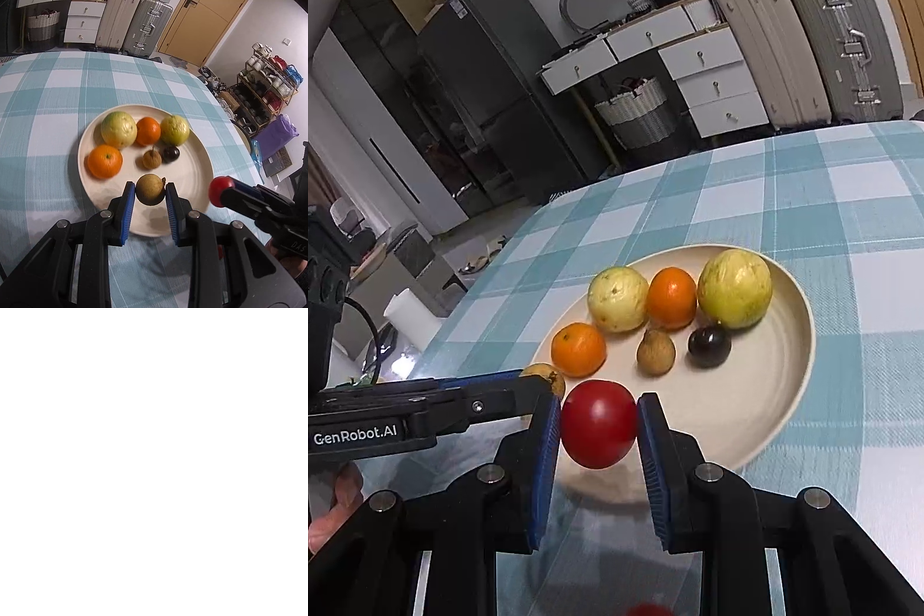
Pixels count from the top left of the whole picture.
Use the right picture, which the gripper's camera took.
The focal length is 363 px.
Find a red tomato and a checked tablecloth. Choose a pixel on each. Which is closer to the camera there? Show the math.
Red tomato: at (598, 430), depth ≈ 11.3 cm
Checked tablecloth: at (903, 322), depth ≈ 15.7 cm
Compare the depths: 11.3 < 15.7
Closer: red tomato
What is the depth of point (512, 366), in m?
0.331
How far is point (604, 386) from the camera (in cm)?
12.2
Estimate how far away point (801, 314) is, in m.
0.182
